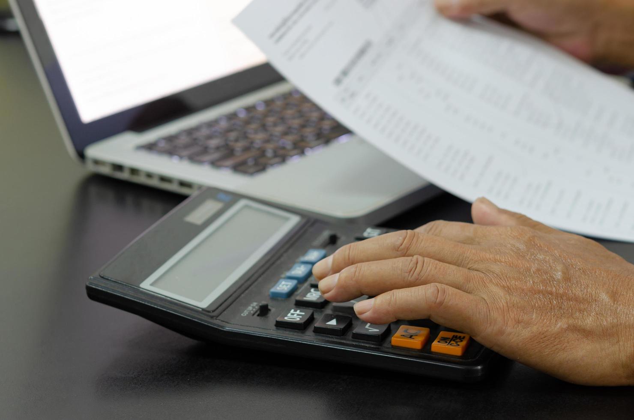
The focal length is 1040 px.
Distance (the calculator display screen seen at <220, 253>, the calculator keypad seen at <347, 316>) (inches)	3.5
